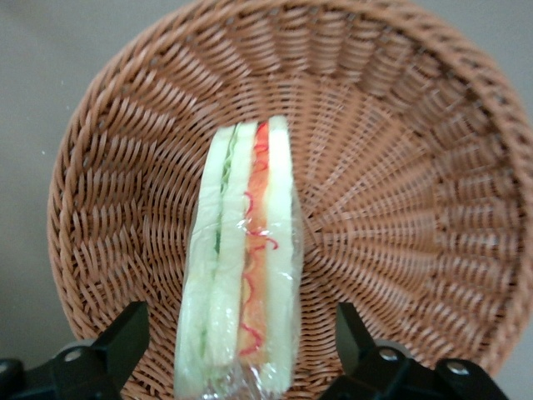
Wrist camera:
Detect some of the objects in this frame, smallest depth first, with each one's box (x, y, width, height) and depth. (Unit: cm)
wrapped sandwich: [174, 117, 128, 281]; 12.9 cm
brown wicker basket: [48, 0, 485, 399]; 21.8 cm

